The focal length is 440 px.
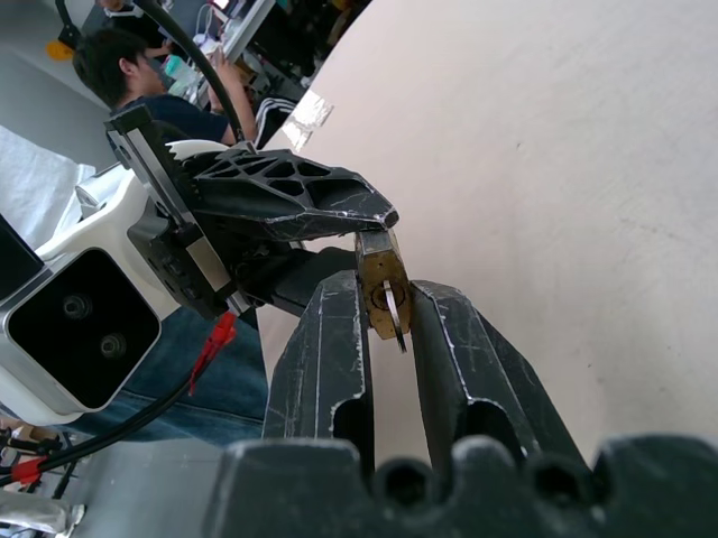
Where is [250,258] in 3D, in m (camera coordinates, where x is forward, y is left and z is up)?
(0.160, 0.038, 0.003)

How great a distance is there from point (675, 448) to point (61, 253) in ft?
0.532

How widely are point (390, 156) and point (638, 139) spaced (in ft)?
0.574

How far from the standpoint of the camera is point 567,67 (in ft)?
0.761

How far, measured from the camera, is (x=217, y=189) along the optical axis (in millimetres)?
142

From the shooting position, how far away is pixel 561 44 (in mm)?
244

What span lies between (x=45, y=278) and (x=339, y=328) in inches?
4.22

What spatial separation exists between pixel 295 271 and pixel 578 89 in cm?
17.3

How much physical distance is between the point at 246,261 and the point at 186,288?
0.075ft

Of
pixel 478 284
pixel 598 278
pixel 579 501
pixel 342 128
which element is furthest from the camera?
pixel 342 128

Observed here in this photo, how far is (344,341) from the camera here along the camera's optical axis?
0.070m

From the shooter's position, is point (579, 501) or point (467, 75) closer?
point (579, 501)

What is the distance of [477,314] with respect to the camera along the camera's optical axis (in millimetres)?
80

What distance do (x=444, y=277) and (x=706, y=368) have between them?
11.6cm

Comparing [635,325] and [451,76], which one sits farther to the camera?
[451,76]

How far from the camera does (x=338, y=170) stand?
122 millimetres

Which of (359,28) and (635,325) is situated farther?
(359,28)

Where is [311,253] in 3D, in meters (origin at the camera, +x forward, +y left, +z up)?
(0.157, 0.015, 0.005)

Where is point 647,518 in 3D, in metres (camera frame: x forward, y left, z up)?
(0.049, -0.033, -0.028)

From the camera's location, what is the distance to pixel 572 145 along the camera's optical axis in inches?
8.08

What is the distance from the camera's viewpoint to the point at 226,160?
0.485 ft

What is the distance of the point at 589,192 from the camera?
18.7 centimetres

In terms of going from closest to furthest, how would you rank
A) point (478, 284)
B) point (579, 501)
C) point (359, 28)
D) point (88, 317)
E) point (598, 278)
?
1. point (579, 501)
2. point (88, 317)
3. point (598, 278)
4. point (478, 284)
5. point (359, 28)
